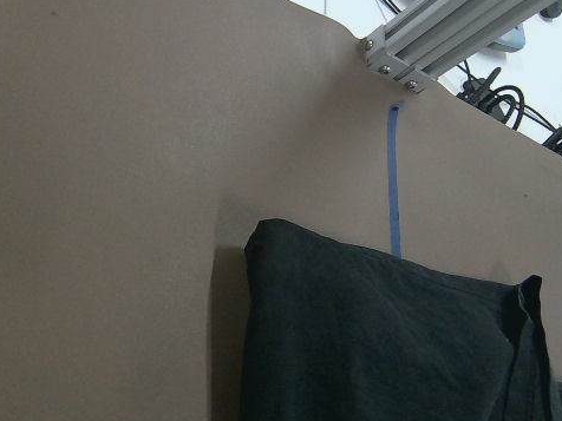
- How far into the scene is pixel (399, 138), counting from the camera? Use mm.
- It's 476 millimeters away.
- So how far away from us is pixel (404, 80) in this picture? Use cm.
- Its depth is about 49.0 centimeters.
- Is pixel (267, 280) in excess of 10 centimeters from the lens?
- Yes
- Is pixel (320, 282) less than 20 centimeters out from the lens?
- No
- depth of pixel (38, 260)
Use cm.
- Its depth is about 26.8 centimeters.
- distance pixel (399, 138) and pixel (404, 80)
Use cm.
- roughly 5.6 centimeters
